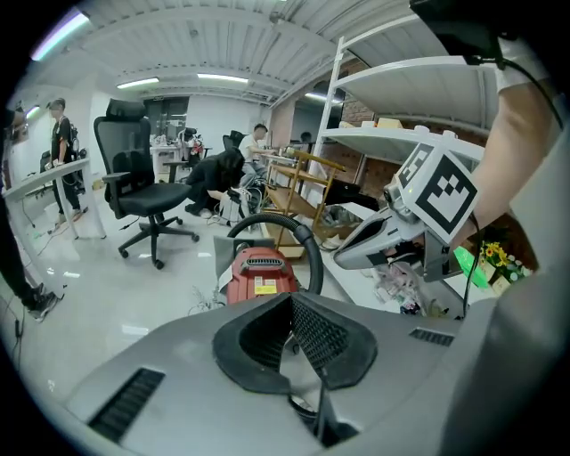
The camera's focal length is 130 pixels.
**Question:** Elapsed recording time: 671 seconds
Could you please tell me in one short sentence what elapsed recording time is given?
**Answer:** The elapsed recording time given is 671 seconds.

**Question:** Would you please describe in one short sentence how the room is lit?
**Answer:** The room is brightly lit by long white ceiling lights.

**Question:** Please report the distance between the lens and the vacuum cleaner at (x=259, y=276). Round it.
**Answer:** 37 cm

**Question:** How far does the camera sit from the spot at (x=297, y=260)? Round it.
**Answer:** 110 cm

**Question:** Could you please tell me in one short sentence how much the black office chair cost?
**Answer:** I can't tell the chair's price from this photo.

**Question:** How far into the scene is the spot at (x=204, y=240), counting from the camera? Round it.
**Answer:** 107 cm

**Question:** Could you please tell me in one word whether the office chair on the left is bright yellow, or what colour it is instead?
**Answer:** Black

